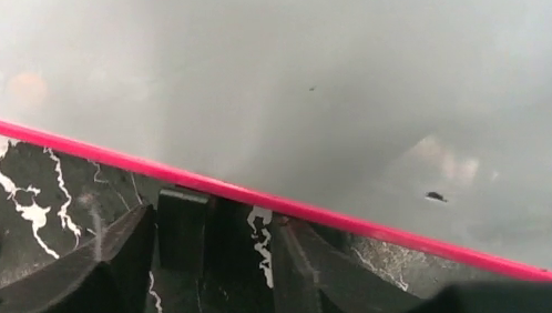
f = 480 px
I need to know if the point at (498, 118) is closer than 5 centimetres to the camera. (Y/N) N
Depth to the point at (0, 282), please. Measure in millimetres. 161 millimetres
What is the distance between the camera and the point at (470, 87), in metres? 0.090 metres
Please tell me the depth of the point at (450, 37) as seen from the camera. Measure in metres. 0.083 metres
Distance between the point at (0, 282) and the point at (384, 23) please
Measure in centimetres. 15.4 centimetres
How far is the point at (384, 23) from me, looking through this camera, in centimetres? 8.3 centimetres
